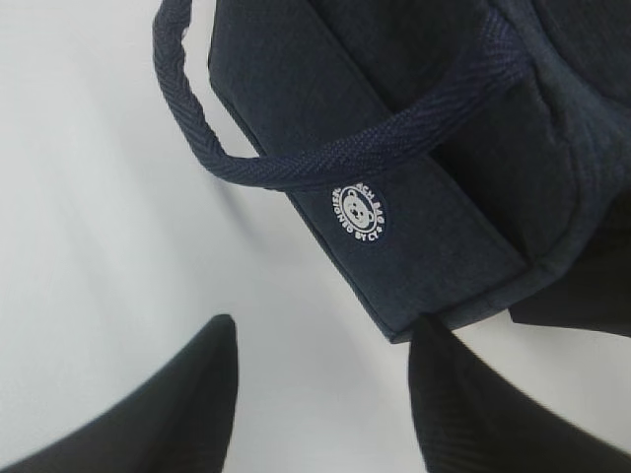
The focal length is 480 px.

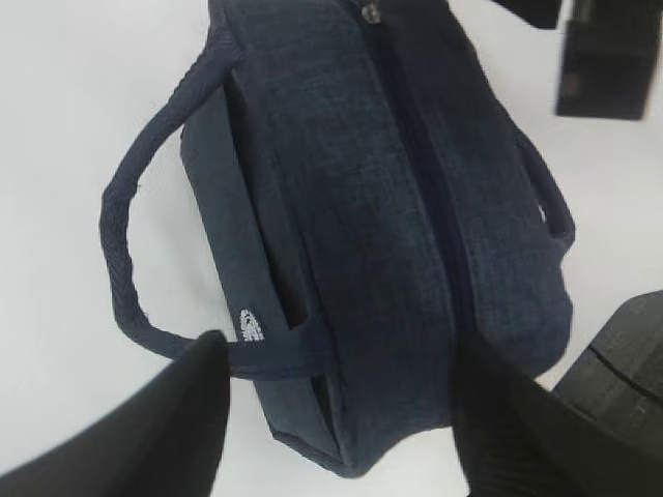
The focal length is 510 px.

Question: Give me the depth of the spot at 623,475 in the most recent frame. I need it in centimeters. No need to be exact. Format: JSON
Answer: {"answer_cm": 7}

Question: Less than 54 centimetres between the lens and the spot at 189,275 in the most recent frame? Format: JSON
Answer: {"answer": true}

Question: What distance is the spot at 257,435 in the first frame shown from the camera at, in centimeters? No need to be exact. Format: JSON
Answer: {"answer_cm": 24}

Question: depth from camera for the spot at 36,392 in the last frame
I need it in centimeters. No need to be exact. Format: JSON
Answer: {"answer_cm": 31}

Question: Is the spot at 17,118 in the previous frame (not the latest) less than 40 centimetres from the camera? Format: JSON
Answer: {"answer": true}

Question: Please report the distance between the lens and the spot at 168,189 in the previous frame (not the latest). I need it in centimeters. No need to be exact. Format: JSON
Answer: {"answer_cm": 28}

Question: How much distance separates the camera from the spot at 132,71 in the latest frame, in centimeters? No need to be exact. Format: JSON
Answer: {"answer_cm": 35}

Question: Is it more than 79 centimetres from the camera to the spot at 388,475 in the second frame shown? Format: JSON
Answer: {"answer": false}

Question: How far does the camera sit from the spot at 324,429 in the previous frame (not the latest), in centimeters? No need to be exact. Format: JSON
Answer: {"answer_cm": 25}

